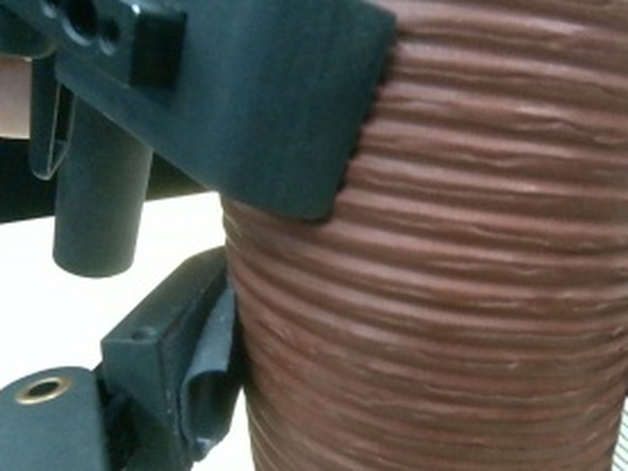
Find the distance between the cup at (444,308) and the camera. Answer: ~5.1 cm.
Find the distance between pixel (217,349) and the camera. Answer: ~6.7 cm.
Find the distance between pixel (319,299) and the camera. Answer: ~6.1 cm.
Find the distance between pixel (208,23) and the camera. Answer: ~5.0 cm.
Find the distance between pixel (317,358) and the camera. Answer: ~6.7 cm.
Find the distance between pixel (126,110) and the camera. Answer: ~6.3 cm.
